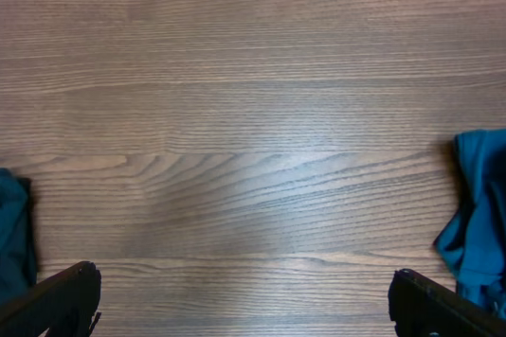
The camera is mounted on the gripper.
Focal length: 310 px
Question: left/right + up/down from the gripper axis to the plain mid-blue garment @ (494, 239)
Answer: Go 27.8 cm to the right and 14.8 cm down.

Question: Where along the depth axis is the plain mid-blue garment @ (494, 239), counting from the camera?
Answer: 34.3 cm, roughly.

